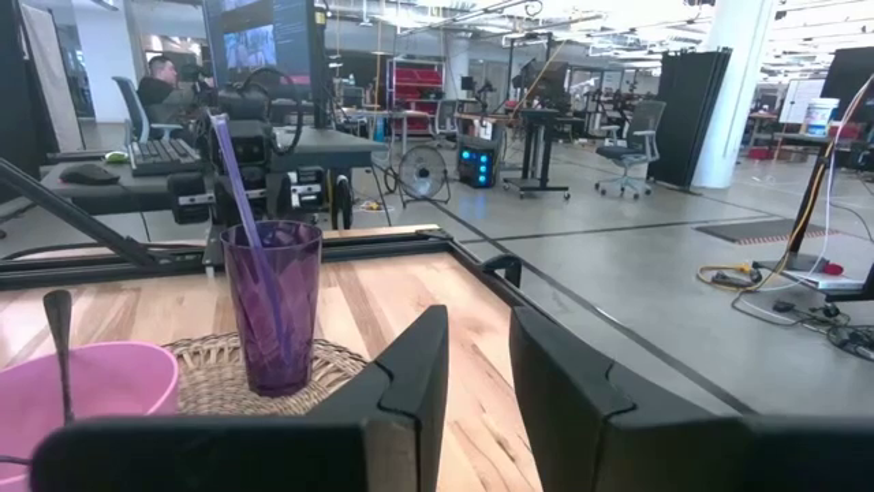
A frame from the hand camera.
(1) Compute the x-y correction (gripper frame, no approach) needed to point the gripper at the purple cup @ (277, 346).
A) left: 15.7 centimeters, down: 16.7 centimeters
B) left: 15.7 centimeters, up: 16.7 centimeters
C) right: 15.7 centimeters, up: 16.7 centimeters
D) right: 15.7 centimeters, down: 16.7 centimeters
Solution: A
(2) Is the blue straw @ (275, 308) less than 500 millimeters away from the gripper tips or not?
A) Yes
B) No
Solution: A
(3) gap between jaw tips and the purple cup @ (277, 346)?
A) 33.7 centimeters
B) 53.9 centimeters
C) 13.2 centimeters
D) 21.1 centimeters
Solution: A
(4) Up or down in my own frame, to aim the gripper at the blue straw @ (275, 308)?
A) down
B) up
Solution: A
